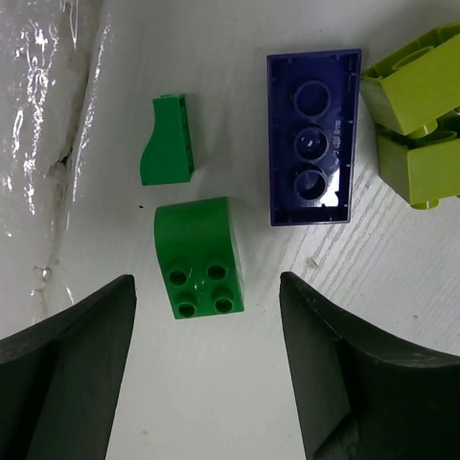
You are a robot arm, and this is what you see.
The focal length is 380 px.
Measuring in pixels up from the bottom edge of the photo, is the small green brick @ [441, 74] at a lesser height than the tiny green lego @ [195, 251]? No.
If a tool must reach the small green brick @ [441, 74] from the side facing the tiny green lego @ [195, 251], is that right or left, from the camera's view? Left.
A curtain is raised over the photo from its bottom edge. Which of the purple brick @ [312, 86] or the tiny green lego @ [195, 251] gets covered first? The tiny green lego.
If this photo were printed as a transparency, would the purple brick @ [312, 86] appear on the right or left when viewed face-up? Right.
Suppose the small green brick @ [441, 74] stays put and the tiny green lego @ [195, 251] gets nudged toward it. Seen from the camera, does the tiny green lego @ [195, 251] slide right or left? Right.
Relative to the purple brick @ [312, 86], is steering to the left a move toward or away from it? Away from.
